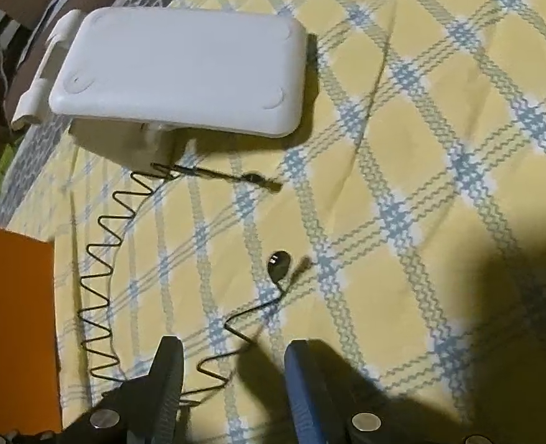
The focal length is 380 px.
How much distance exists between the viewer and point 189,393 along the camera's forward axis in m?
0.153

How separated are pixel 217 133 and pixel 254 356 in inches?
4.39

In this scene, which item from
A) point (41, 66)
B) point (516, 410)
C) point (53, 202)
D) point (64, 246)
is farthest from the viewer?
point (53, 202)

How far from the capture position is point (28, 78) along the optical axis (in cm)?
88.0

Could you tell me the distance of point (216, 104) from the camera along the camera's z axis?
14.0cm

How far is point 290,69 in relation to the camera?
146mm

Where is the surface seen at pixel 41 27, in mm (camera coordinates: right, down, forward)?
(-680, -612, 896)

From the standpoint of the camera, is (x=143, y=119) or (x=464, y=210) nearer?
(x=464, y=210)

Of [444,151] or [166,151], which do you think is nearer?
[444,151]

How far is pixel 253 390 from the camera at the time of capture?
0.134 m

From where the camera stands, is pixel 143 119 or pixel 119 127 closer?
pixel 143 119

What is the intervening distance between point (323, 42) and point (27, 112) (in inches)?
5.34

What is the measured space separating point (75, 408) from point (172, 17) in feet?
0.740

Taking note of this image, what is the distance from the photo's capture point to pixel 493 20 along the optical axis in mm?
110

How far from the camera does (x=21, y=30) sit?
118.6cm

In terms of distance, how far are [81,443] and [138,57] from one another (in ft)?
0.461

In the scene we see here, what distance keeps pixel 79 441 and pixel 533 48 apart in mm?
171

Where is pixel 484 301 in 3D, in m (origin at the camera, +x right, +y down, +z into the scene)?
(0.061, 0.021, 0.095)

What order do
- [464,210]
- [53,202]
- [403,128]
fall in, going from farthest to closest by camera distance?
[53,202] → [403,128] → [464,210]

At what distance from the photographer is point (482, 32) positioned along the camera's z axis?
0.368ft

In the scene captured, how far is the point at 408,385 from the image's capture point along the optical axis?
0.101 metres

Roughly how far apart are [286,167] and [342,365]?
8.0cm

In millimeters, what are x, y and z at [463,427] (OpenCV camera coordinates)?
(55, 56, 86)
